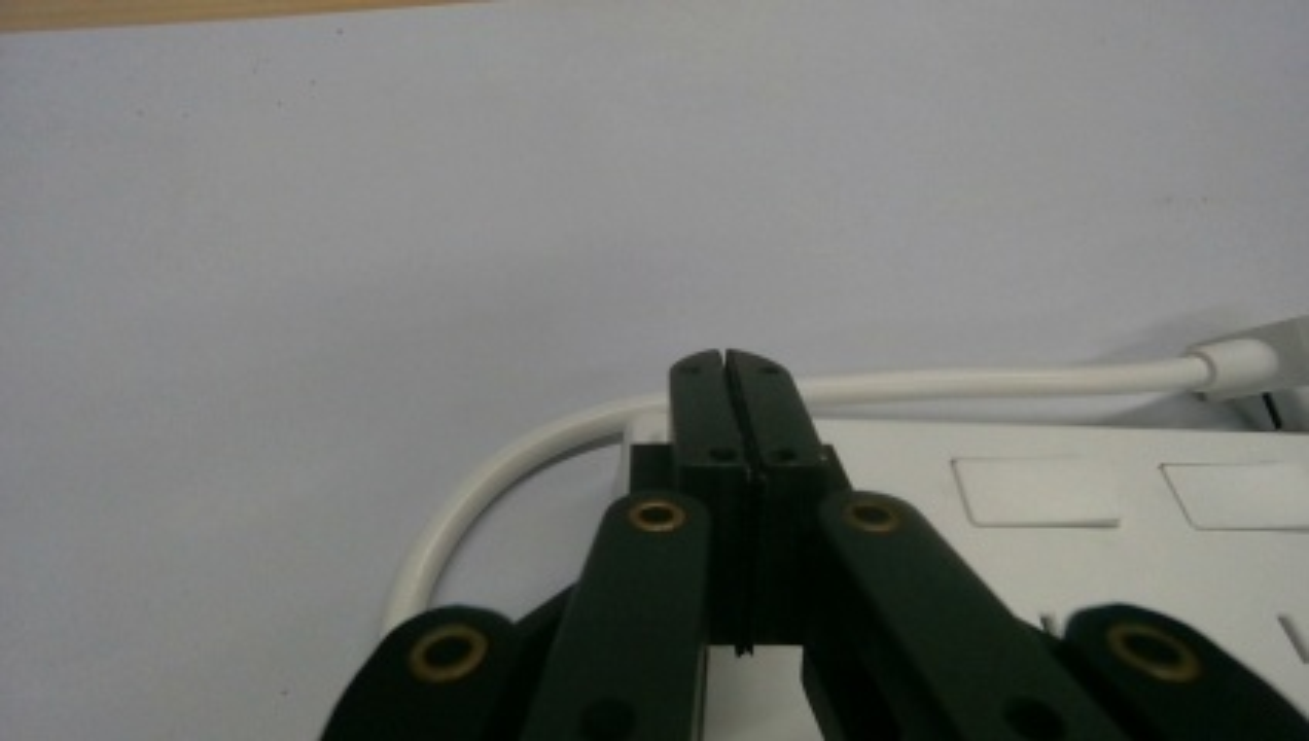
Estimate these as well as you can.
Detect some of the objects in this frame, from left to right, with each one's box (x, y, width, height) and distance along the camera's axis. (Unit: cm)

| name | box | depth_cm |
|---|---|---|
| white cable | [383, 355, 836, 278] | 12.5 |
| white power strip | [707, 420, 602, 318] | 12.6 |
| white plug | [1189, 315, 120, 86] | 15.8 |

